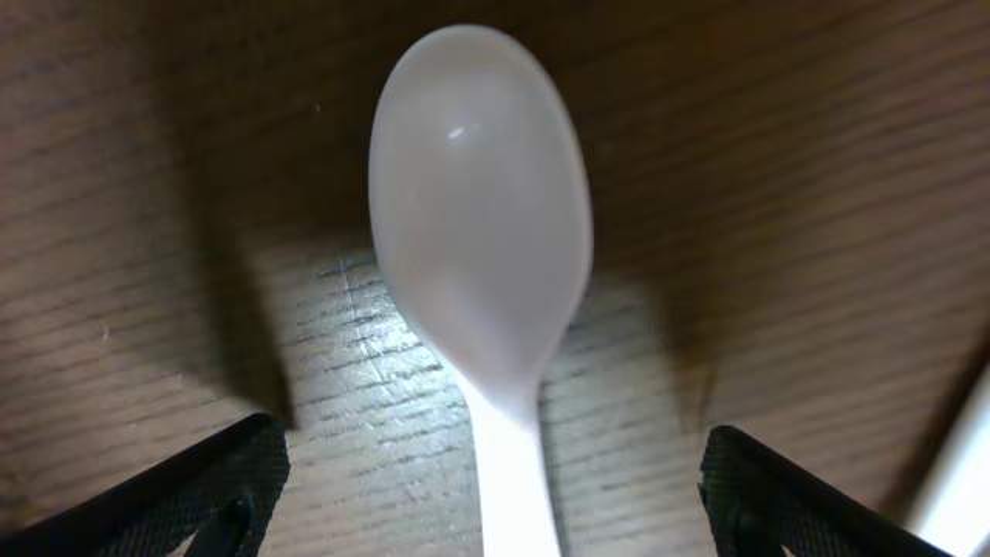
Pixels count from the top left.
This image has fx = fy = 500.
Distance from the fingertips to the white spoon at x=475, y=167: 5.4 cm.
